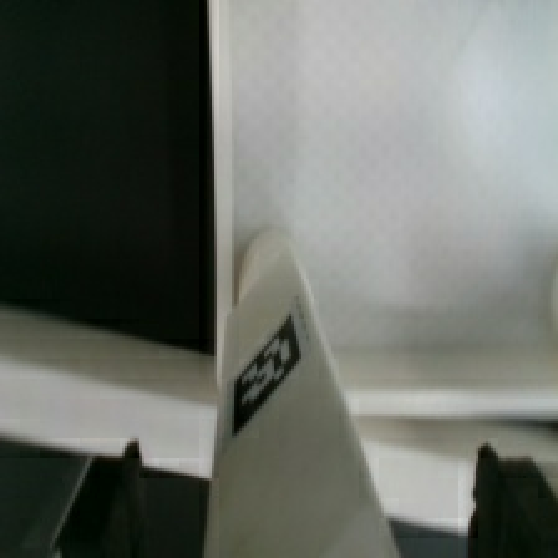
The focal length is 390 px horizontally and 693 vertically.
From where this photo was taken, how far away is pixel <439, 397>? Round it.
Approximately 8 in

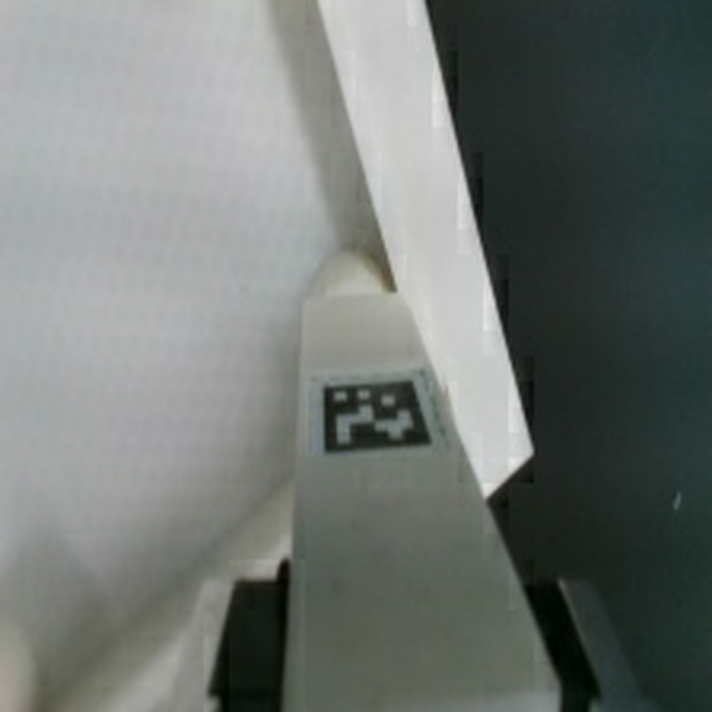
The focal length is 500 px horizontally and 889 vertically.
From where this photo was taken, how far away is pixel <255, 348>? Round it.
Approximately 7 in

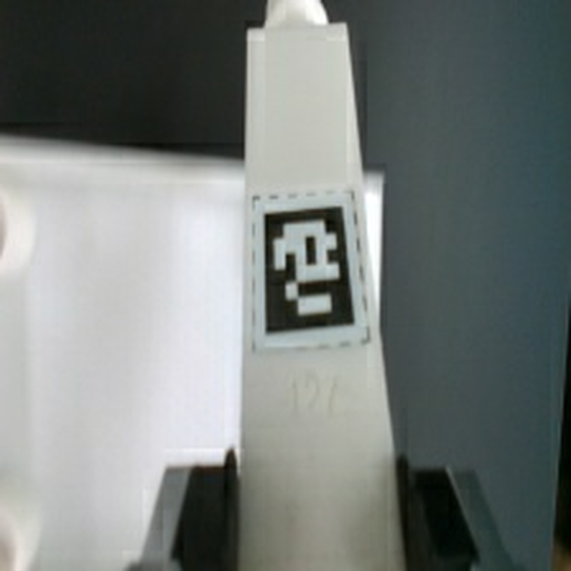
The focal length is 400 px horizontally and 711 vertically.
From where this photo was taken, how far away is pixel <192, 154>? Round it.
Approximately 9 in

